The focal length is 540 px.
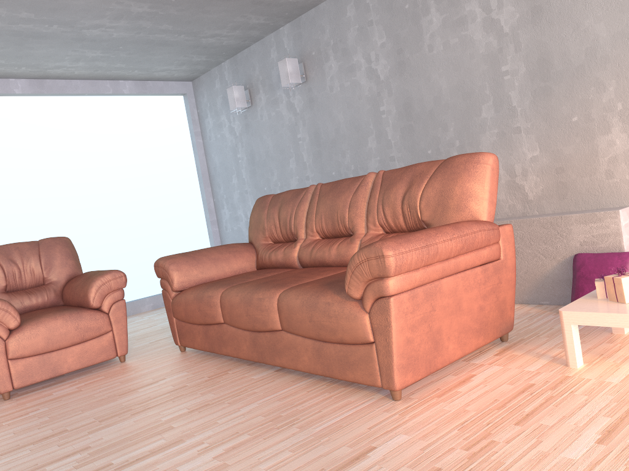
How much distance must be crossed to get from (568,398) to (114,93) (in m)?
5.28

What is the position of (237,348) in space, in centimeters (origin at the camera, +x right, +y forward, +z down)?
(-43, 304, 63)

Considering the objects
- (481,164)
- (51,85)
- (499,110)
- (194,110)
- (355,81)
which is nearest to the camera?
(481,164)

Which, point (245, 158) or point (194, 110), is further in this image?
point (194, 110)

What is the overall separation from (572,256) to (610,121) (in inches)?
30.4

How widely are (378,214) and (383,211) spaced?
0.14ft

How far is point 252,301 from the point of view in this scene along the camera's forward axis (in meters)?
2.82

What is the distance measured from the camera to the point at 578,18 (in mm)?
3046

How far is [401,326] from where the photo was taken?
7.00 feet

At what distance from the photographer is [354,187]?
3250 millimetres

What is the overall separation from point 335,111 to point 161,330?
236 cm

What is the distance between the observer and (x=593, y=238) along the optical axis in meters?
3.02

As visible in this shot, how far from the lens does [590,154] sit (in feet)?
10.2

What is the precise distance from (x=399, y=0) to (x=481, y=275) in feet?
7.83

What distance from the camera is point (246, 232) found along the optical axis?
5.99 metres

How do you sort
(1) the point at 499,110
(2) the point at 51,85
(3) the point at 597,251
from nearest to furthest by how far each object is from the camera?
(3) the point at 597,251
(1) the point at 499,110
(2) the point at 51,85

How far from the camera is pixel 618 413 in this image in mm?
1774

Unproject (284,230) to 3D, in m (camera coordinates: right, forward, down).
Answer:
(-0.21, 3.72, -0.04)

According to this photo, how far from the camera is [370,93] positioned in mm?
4295

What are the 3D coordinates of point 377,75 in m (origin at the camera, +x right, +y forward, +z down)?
(0.49, 4.21, -1.24)

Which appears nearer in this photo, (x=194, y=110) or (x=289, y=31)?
(x=289, y=31)

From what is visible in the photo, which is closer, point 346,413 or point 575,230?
point 346,413

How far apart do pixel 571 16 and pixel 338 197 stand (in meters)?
1.66
